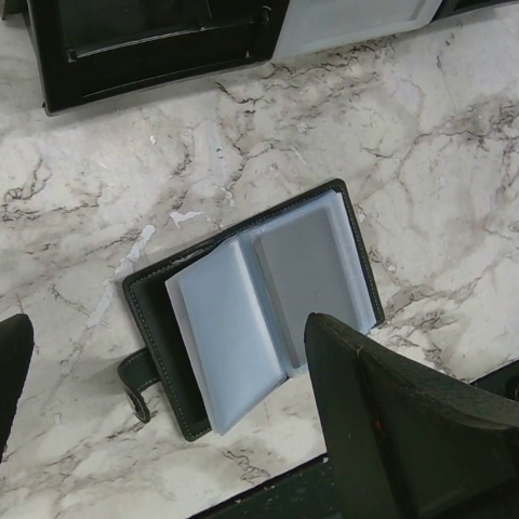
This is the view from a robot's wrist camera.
(1) Say how far the tool tip is from the card holder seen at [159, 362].
Solution: About 0.112 m
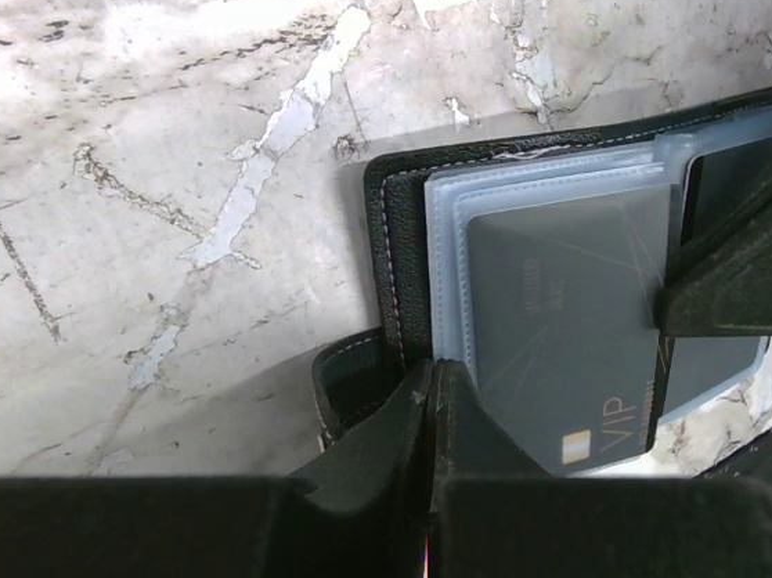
(2) Say how far the tool tip is from the dark grey VIP credit card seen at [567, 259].
Solution: About 0.043 m
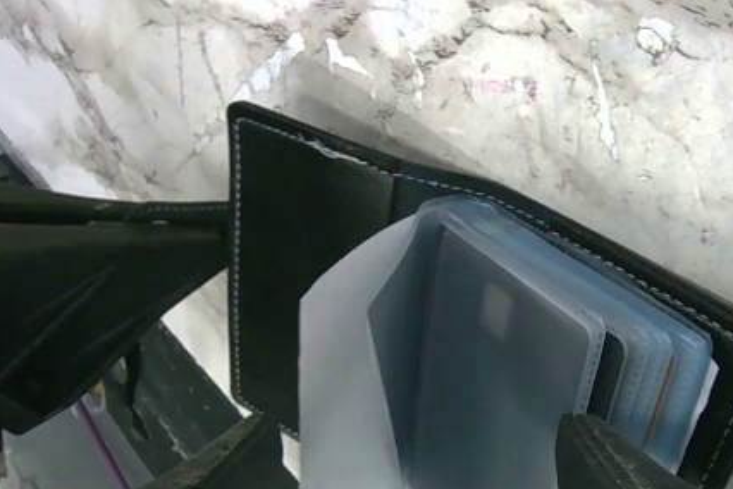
(3) Say how far the tool tip is from the card holder seen at [324, 190].
Solution: About 0.076 m
